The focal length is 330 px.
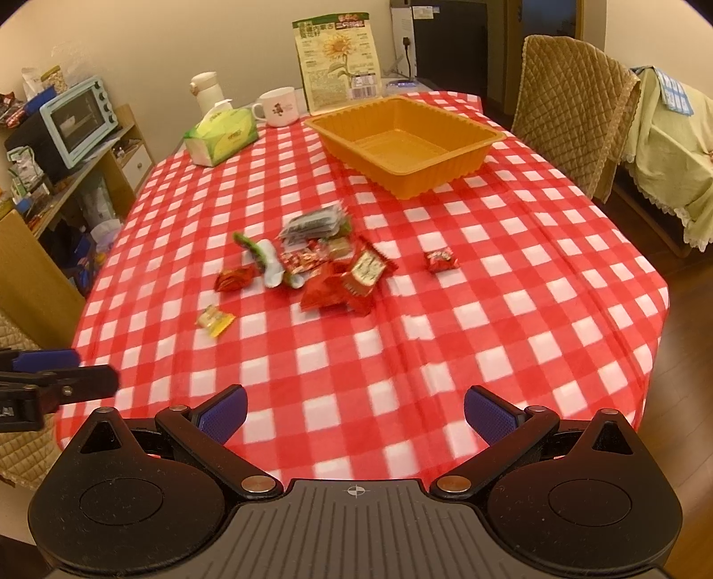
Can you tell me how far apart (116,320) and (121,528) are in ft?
1.462

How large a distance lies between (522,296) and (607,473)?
0.965 feet

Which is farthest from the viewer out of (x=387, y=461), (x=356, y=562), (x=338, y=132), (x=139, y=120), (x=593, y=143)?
(x=139, y=120)

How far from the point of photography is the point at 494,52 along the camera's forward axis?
6.987 ft

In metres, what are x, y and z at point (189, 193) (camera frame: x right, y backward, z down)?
(-0.317, -0.556, -0.218)

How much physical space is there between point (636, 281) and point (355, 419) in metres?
0.368

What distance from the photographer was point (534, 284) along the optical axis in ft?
1.053

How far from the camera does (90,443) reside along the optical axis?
59 millimetres

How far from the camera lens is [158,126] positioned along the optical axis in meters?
1.189

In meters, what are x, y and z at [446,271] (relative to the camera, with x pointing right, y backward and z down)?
(0.097, -0.347, -0.040)

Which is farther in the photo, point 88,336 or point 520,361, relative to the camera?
point 88,336

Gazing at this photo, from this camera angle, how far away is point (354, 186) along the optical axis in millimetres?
466

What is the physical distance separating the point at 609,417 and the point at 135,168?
1630mm

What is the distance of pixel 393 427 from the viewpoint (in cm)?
25.3

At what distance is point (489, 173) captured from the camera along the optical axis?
1.501 ft

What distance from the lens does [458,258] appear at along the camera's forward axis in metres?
0.357

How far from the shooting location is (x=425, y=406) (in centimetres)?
25.6

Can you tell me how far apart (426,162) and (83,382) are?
40.0 cm

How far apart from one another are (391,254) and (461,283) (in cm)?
8.5

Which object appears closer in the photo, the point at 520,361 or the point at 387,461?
the point at 387,461

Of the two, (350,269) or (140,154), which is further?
(140,154)

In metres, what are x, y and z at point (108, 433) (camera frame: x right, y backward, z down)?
(-0.067, -0.067, 0.034)

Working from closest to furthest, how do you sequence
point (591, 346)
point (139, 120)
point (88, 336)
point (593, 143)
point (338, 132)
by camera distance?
point (591, 346), point (88, 336), point (338, 132), point (593, 143), point (139, 120)
